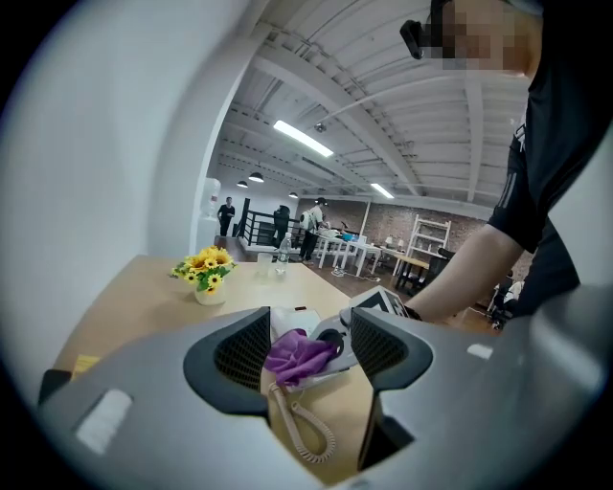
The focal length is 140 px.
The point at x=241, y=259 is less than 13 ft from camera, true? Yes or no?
Yes.
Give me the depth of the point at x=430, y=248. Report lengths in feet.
12.1 ft.
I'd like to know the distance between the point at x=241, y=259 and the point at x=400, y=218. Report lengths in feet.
16.6 ft.
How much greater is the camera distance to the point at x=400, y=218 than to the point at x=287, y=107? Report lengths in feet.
8.1 ft.
